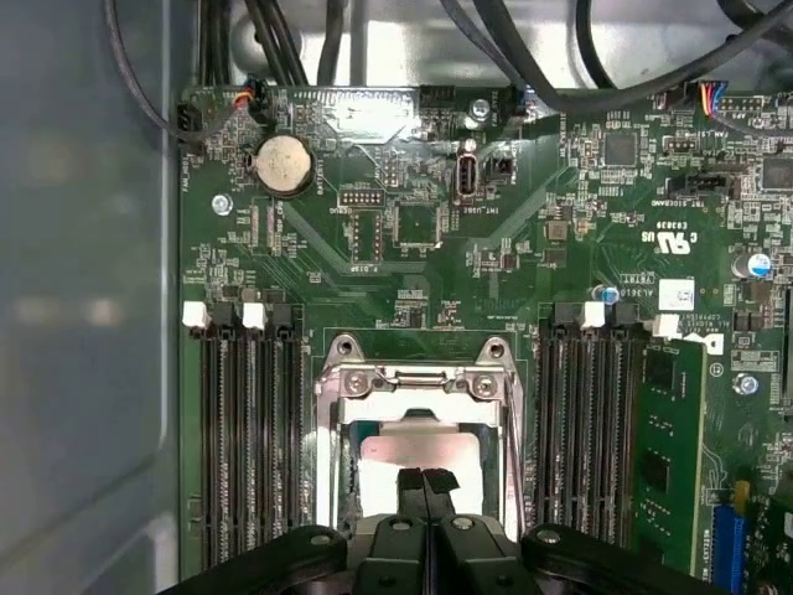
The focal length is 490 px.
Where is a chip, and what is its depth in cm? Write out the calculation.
Pixel: (621, 143)
Endpoints: (620, 133), (620, 165)
Size in pixels = 165 - 133 = 32 px
True size ≈ 1.2 cm
Distance from the camera = focal length · true size / size in pixels = 490 · 1.2 / 32 = 18.4 cm
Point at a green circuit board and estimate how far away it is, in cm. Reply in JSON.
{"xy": [642, 201], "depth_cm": 17.9}
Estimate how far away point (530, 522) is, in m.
0.182
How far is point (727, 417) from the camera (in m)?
0.181
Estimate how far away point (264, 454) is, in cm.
18.3
